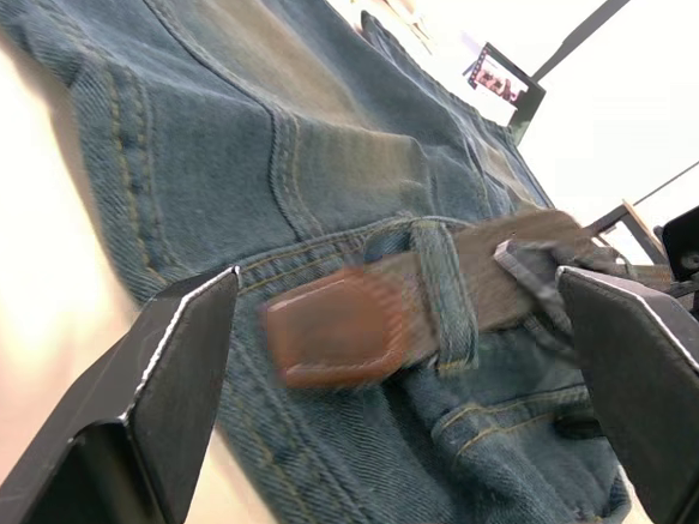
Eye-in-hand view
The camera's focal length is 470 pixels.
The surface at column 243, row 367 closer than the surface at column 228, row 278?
No

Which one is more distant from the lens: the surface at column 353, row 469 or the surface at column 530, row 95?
surface at column 530, row 95

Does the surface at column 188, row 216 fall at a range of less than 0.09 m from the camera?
No

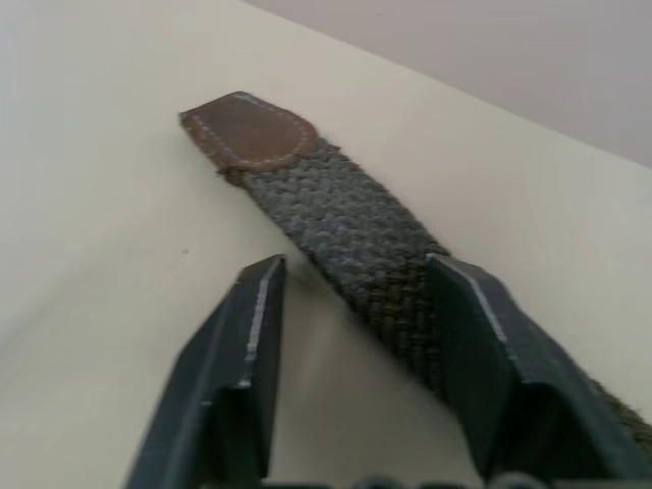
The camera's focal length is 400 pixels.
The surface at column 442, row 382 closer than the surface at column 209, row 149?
Yes

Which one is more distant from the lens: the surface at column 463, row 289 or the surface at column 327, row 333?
surface at column 327, row 333

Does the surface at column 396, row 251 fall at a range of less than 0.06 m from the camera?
No

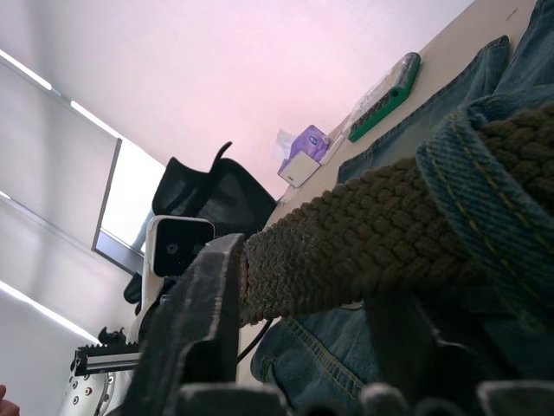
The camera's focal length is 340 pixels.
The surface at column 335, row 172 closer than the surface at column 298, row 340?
No

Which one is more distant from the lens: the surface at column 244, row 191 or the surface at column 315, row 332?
surface at column 244, row 191

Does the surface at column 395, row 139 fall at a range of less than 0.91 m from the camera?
Yes

